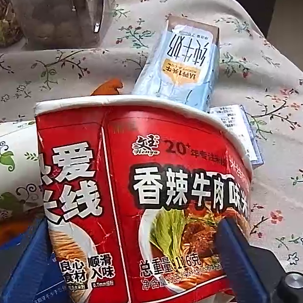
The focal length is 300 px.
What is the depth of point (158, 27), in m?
0.308
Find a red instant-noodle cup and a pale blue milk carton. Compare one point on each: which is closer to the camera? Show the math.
Red instant-noodle cup: pixel (146, 169), depth ≈ 11.2 cm
Pale blue milk carton: pixel (182, 63), depth ≈ 21.6 cm
Compare the depths: 11.2 < 21.6
Answer: red instant-noodle cup
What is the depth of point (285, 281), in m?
0.071
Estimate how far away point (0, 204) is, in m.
0.174
